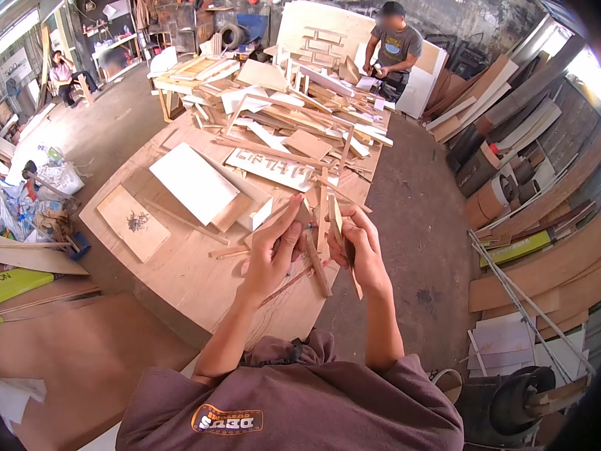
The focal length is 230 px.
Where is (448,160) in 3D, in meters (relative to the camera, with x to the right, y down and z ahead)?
(1.908, -0.794, 2.404)

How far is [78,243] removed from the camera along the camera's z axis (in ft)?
3.920

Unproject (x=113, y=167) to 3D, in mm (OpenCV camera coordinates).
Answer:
(-1937, -601, 1758)

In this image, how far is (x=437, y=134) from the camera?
2.614 m

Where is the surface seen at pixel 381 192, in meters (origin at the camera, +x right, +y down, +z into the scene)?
(0.749, -0.295, 2.018)

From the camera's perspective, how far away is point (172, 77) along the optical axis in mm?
1596

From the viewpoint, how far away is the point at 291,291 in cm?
80.8

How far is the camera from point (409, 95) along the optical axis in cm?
274.9

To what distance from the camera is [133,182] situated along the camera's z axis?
34.66 inches

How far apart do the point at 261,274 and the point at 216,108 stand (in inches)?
48.51

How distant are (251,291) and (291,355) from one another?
0.284 meters

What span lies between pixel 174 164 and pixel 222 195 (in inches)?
10.19

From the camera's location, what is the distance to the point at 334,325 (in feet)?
4.706

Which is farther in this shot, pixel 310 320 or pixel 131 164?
pixel 131 164

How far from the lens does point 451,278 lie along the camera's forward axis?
172.2 centimetres

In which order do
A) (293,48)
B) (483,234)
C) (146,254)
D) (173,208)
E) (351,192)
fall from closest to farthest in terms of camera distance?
(146,254) < (173,208) < (351,192) < (483,234) < (293,48)

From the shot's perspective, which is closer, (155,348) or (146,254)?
(146,254)

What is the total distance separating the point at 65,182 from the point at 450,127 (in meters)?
4.480

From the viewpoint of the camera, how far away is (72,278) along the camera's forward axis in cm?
112.9

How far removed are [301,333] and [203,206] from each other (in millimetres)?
592

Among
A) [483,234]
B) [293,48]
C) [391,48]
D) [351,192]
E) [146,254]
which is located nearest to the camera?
[146,254]

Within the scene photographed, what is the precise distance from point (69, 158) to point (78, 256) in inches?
50.21

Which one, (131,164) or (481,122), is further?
(481,122)
